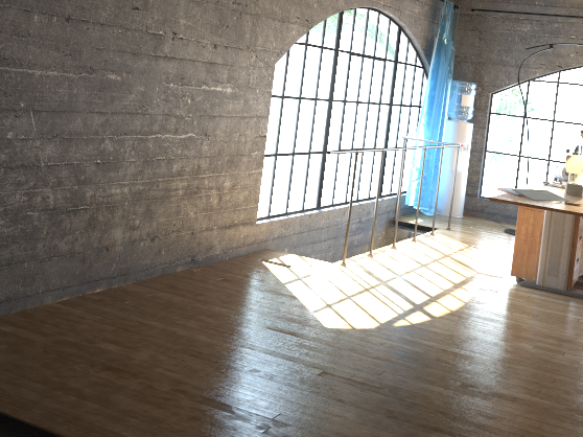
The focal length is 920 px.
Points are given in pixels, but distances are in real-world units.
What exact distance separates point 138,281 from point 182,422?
2077 millimetres

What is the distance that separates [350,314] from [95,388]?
207cm

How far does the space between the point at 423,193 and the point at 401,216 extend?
0.34 m

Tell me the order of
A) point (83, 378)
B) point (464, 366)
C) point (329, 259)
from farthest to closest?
point (329, 259) > point (464, 366) > point (83, 378)

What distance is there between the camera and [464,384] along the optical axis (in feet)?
14.7

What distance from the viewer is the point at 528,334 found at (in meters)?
5.61

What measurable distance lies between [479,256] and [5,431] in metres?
5.29

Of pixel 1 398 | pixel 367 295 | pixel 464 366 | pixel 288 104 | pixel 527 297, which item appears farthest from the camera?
pixel 288 104

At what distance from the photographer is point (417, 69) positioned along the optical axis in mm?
28057

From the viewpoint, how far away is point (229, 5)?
588 cm

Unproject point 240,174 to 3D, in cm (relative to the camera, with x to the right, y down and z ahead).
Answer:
(-35, -31, 645)

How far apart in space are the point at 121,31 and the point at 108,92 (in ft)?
1.12

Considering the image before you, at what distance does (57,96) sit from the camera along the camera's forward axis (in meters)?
4.51

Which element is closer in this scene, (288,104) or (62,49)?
(62,49)

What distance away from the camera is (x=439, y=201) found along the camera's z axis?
34.0ft

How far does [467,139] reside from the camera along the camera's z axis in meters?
10.2

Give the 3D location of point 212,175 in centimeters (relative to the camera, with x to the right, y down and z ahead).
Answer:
(-52, -28, 609)

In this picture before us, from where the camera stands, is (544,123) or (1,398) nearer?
(1,398)

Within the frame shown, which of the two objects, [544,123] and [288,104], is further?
[288,104]

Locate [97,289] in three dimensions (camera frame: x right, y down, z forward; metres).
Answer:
(-1.07, 0.39, 5.15)

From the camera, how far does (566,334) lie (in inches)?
226

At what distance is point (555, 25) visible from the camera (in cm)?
997

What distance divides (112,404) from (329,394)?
0.96m
